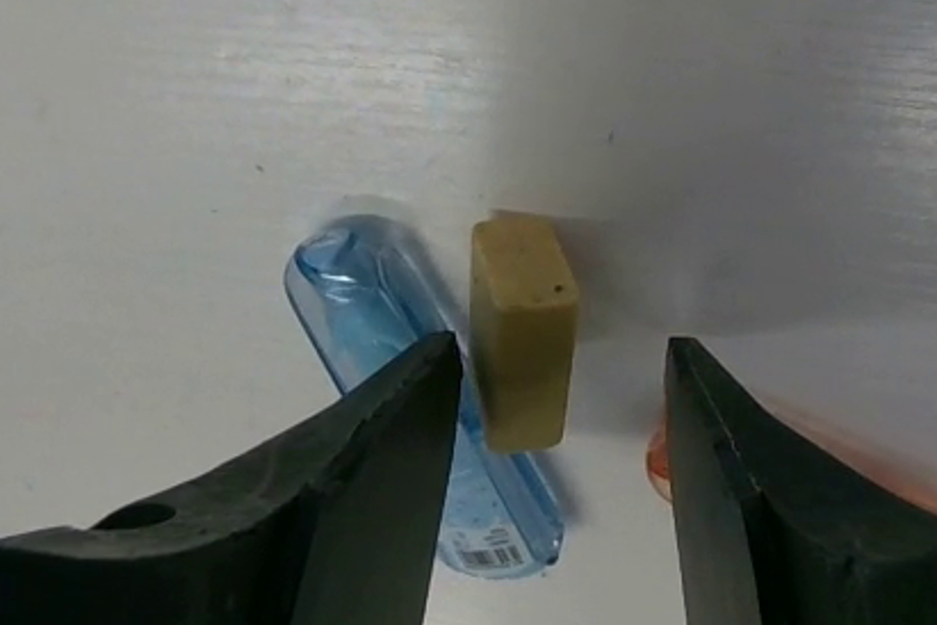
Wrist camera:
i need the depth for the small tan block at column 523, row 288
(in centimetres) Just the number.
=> 13
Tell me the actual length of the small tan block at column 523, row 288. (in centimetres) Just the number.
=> 4
